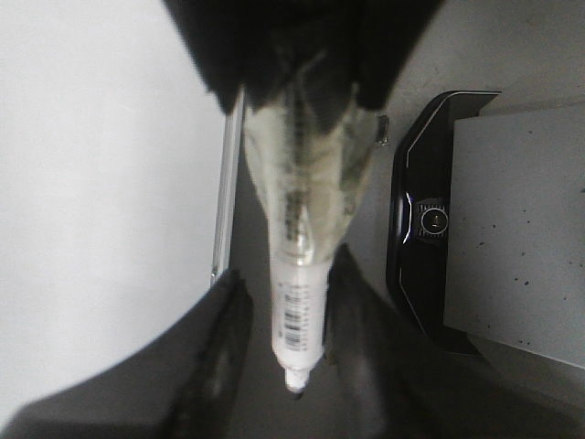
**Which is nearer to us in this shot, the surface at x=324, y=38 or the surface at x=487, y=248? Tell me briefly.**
Going with the surface at x=324, y=38.

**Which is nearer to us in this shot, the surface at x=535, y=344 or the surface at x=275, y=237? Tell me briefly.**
Going with the surface at x=275, y=237.

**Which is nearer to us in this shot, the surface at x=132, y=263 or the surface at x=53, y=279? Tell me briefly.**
Going with the surface at x=53, y=279.

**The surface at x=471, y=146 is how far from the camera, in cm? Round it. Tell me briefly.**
About 75 cm from the camera.

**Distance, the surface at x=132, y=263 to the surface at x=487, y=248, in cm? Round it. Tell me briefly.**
~54 cm

